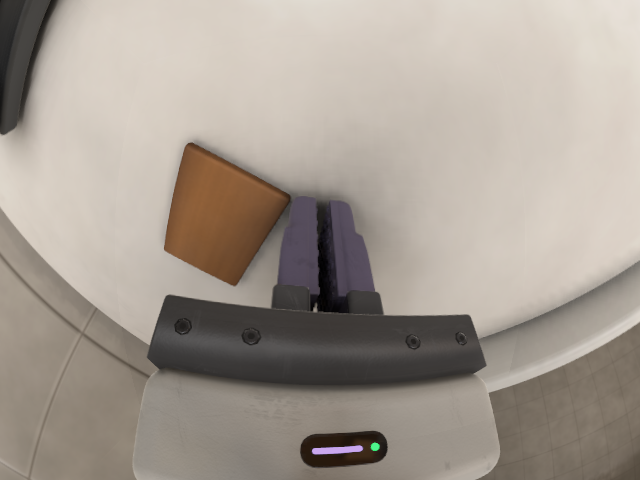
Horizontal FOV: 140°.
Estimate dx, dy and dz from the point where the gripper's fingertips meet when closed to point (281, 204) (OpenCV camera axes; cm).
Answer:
(-1.7, -1.2, -0.5)

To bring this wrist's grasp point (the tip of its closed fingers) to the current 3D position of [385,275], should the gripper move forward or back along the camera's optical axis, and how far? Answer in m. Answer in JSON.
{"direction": "forward", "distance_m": 0.031}

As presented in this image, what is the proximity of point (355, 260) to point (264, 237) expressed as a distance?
67mm

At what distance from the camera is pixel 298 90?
0.094 meters

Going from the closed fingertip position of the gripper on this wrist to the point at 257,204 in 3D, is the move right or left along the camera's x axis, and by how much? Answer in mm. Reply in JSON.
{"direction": "left", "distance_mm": 29}

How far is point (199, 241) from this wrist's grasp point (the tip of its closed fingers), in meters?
0.076

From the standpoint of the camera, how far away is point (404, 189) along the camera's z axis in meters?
0.120

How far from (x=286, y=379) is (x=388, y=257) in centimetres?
11.1

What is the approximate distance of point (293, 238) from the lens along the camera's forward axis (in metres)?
0.095

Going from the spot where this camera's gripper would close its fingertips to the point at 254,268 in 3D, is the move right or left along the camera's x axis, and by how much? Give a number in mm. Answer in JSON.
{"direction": "left", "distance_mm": 42}

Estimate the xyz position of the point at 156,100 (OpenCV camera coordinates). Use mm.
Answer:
(-80, -68, 97)

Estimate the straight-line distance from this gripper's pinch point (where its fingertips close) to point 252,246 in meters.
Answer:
0.042

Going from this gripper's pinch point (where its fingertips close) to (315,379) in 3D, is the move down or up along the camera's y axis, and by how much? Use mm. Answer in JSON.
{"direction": "down", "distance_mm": 38}

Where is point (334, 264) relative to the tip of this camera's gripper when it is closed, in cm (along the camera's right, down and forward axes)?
(0.7, 1.5, -3.9)

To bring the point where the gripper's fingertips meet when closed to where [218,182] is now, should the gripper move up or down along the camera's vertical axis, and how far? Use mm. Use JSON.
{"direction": "up", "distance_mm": 23}

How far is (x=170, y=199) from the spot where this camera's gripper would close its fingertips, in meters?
0.090

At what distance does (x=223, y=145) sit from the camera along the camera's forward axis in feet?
0.372

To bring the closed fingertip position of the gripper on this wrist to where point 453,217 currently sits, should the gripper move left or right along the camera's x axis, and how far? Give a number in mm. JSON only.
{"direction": "right", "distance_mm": 73}

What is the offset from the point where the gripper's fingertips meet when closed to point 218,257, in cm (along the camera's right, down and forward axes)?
(-6.3, 1.7, 2.8)
